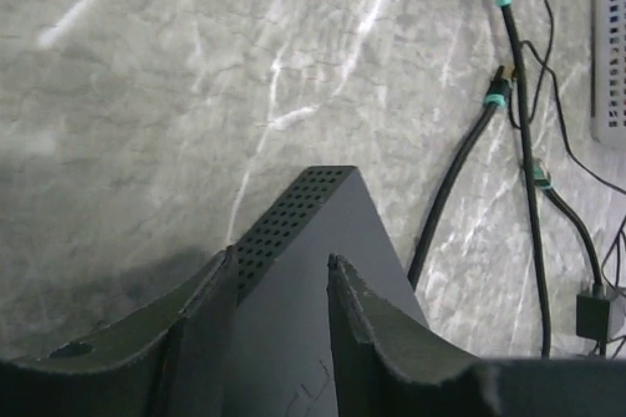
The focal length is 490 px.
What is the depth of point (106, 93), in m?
0.142
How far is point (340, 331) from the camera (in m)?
0.105
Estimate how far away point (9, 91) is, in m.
0.124
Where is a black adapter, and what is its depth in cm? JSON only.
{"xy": [599, 304], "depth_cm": 47.7}
